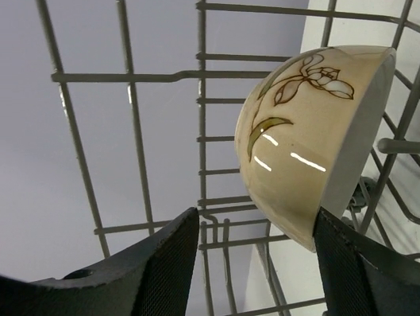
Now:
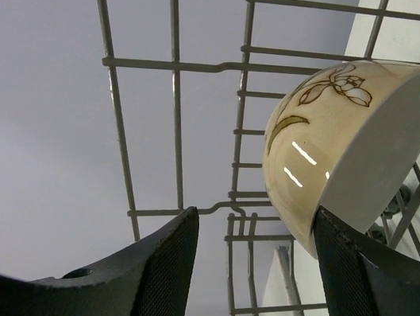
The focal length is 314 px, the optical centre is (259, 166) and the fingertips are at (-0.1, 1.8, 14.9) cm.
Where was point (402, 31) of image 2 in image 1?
[353, 31]
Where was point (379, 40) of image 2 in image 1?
[331, 40]
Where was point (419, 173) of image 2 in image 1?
[379, 163]
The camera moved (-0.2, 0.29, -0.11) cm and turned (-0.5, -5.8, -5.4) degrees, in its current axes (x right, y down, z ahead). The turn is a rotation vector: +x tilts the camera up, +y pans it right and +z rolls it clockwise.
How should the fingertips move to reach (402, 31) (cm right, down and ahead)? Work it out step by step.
In image 1: (353, 31)
Lens distortion: small
Without the rotation = (353, 31) rotated by (0.5, 5.8, 5.4) degrees = (402, 34)
Parallax in y = 34 − 31 = 3 px, too small to triangulate
Depth ≈ 28.8 cm
Right of the camera ≈ 13.3 cm
Down from the camera ≈ -12.5 cm
Offset = (right, down, depth) − fingertips = (13.3, -12.5, 28.8) − (-0.1, 1.8, 14.9) = (13.4, -14.3, 13.9) cm
Between the fingers? no
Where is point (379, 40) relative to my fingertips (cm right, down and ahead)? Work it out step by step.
In image 1: (331, 40)
Lens distortion: small
Without the rotation = (331, 40) rotated by (0.5, 5.8, 5.4) degrees = (378, 42)
Parallax in y = 42 − 40 = 2 px, too small to triangulate
Depth ≈ 32.8 cm
Right of the camera ≈ 12.6 cm
Down from the camera ≈ -13.3 cm
Offset = (right, down, depth) − fingertips = (12.6, -13.3, 32.8) − (-0.1, 1.8, 14.9) = (12.7, -15.1, 17.9) cm
Between the fingers? no
